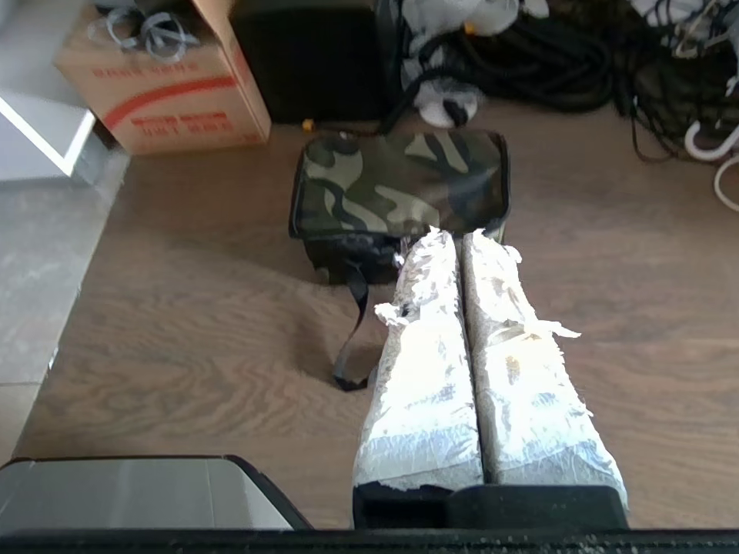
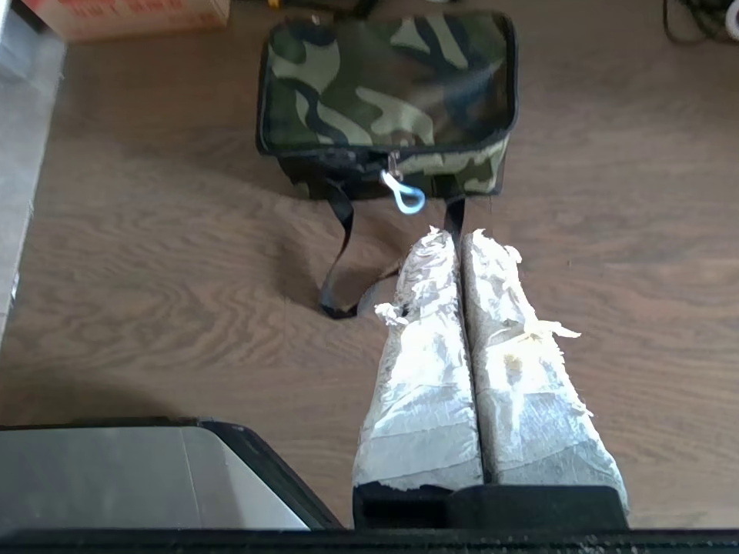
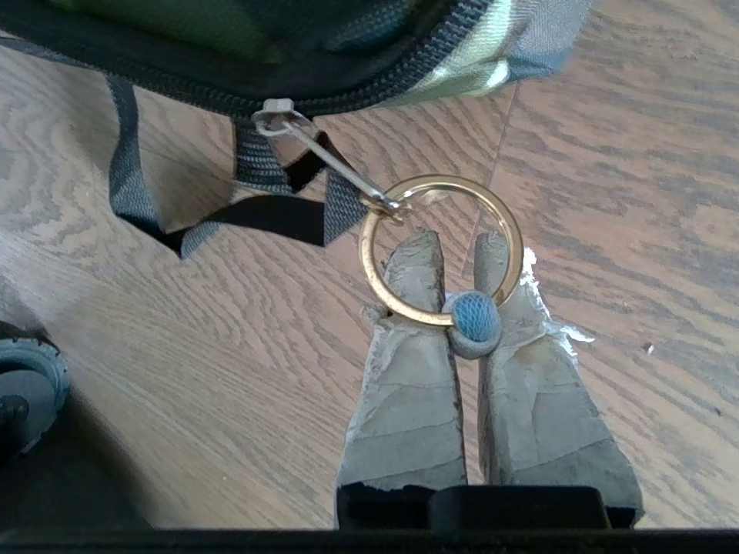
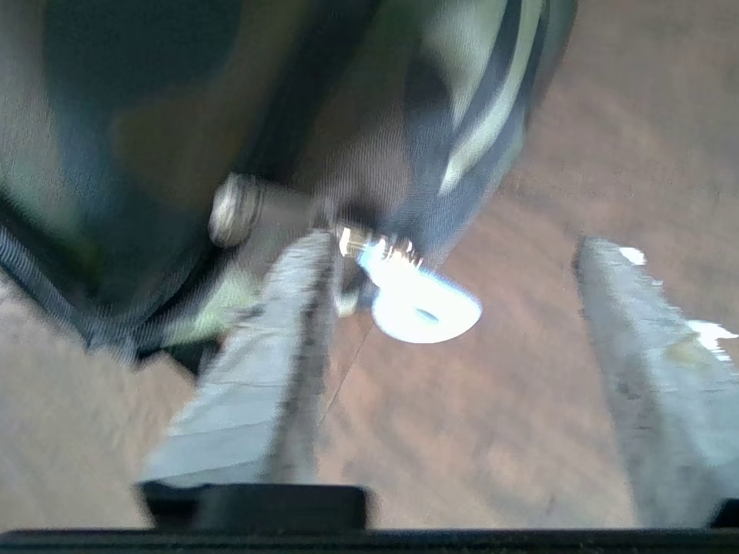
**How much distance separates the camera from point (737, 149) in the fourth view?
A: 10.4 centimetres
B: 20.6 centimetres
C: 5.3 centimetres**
B

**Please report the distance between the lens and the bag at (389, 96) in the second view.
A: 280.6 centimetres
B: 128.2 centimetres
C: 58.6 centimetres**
C

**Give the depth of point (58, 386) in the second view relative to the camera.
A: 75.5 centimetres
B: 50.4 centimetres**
A

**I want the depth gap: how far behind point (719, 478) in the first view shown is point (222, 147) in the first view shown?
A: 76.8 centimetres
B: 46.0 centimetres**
B

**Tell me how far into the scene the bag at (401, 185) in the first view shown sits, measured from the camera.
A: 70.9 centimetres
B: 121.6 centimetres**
A

